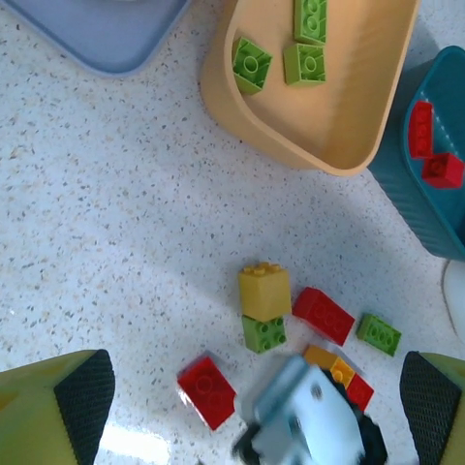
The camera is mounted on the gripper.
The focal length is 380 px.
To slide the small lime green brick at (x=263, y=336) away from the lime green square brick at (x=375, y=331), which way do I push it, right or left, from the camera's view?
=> left
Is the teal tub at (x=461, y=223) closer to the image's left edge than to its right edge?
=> no
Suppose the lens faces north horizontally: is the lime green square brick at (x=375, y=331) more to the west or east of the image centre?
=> east
